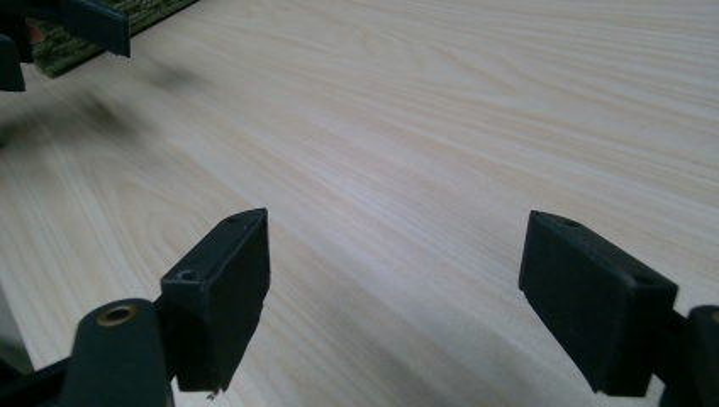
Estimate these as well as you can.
straight-line distance the green woven basket seen at (65, 55) to point (568, 185)	38.9 cm.
point (144, 167) camera distance	21.5 cm.
camera-to-green woven basket seen at (65, 55) distance	30.9 cm.
